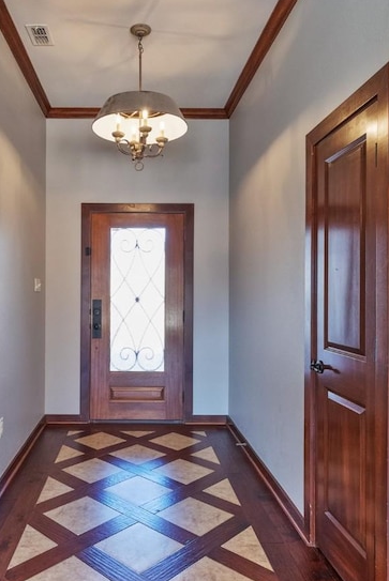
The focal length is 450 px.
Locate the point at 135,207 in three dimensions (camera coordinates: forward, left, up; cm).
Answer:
(409, 56, 78)

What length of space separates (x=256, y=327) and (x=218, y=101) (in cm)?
205

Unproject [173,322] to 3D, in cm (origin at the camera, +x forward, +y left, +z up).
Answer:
(418, 22, -30)

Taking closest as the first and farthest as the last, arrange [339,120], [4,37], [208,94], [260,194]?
1. [339,120]
2. [4,37]
3. [260,194]
4. [208,94]

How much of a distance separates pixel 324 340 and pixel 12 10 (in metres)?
2.46

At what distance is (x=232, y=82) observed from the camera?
11.8 ft

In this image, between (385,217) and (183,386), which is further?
(183,386)

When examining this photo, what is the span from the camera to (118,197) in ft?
13.4

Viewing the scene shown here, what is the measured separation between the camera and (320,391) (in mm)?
2192

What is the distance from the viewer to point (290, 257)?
2.55 metres

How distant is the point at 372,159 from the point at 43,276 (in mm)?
3003

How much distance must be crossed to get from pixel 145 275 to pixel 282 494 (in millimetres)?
2186

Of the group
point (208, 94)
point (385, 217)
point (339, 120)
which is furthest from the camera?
point (208, 94)

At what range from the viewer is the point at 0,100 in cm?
257

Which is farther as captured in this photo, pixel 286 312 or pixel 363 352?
pixel 286 312

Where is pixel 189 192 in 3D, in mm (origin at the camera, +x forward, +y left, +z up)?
(4184, 66, 920)

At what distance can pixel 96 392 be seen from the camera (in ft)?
13.4

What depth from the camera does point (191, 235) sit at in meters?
4.20

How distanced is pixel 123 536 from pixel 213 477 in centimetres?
93

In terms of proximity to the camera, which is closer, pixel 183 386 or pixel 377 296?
pixel 377 296

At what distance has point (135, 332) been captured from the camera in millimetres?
4121

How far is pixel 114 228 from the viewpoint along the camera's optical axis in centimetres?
410

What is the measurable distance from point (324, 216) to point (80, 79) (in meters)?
2.28
